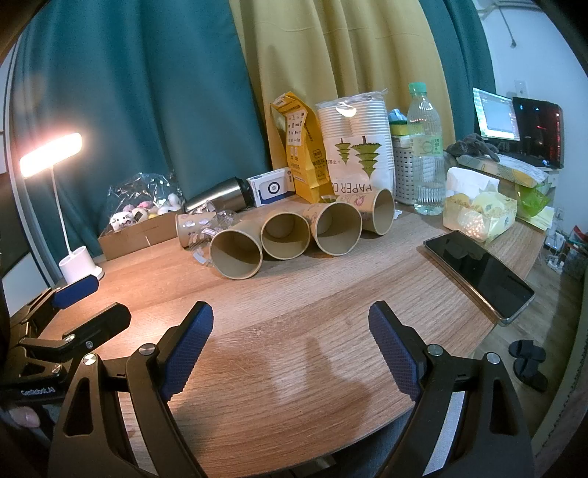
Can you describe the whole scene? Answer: A wooden table in a room with teal and yellow curtains holds several brown cardboard tubes lying on their sides, a pack of paper cups, a clear bottle, a phone and a white lamp. Black gripper jaws reach in from the lower edge of the picture. Screens and assorted items are visible in the background on the right.
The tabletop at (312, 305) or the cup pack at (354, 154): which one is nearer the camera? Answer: tabletop
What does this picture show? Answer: It shows black robotic grippers over a wooden table with brown tubes, a pack of paper cups, a bottle, a phone and other items, in front of curtains.
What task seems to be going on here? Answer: The grippers seem to be set up to handle items on the table, but they aren't holding anything and the exact task isn't clear.
